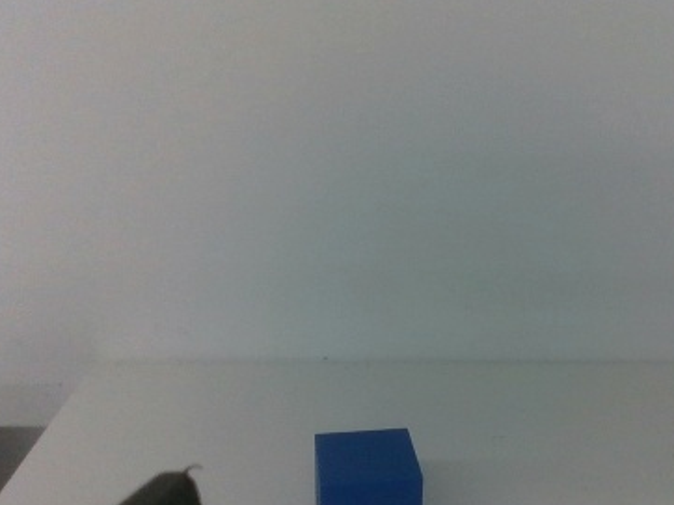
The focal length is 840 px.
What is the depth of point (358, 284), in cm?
63.0
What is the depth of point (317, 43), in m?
0.563
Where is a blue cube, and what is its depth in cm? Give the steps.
Pixel: (365, 459)
Edges: (316, 501), (420, 498)
Size in pixels = √((420 - 316)² + (501 - 498)²) = 104 px
Real size ≈ 5.1 cm
Distance = focal length · real size / size in pixels = 840 · 5.1 / 104 = 41.2 cm
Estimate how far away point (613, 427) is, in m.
0.571
